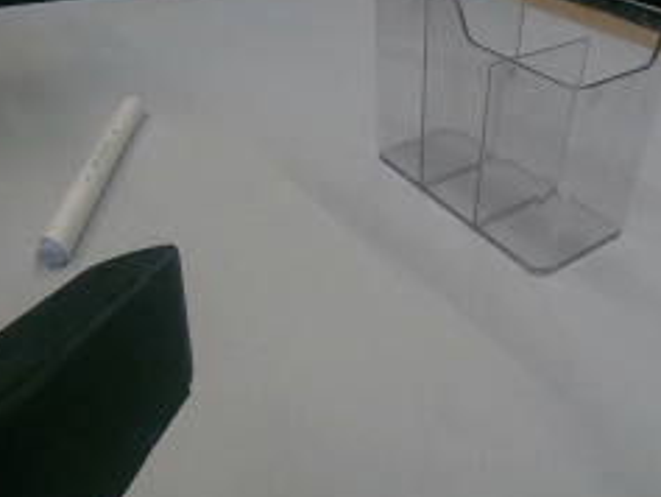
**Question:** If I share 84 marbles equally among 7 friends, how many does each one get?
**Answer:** Each friend gets 12 marbles.

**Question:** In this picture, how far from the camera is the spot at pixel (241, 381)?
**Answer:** 21.5 cm

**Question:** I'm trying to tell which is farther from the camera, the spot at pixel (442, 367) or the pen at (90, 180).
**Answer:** The pen at (90, 180)

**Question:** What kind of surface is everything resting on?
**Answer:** A plain white surface, like a tabletop.

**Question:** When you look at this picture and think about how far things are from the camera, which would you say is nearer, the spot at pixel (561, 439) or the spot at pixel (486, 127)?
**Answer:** The spot at pixel (561, 439)

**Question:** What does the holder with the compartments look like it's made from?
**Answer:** Clear plastic or acrylic.

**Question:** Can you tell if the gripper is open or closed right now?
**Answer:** Not clearly; only one dark finger shows.

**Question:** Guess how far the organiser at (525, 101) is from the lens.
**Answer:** 21.4 cm

